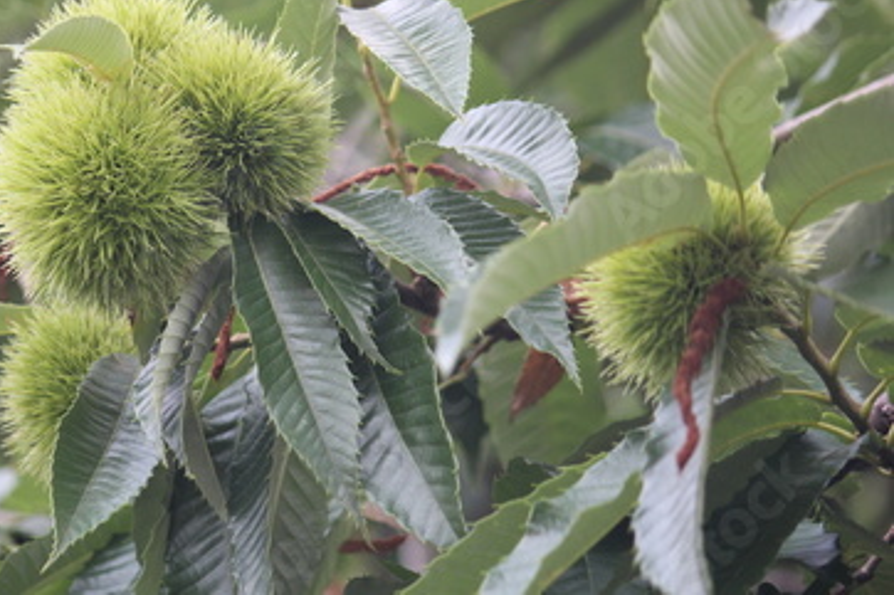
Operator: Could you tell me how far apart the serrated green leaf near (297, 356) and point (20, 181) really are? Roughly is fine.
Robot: About 0.12 m
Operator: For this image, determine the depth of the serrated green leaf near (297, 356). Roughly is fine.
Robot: About 0.72 m
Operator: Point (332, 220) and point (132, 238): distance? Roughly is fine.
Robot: About 0.07 m
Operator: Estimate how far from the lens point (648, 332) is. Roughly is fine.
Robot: About 0.74 m
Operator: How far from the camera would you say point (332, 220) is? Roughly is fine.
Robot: About 0.77 m
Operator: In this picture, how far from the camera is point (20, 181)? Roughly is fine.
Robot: About 0.75 m
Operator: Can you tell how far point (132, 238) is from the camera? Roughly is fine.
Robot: About 0.74 m
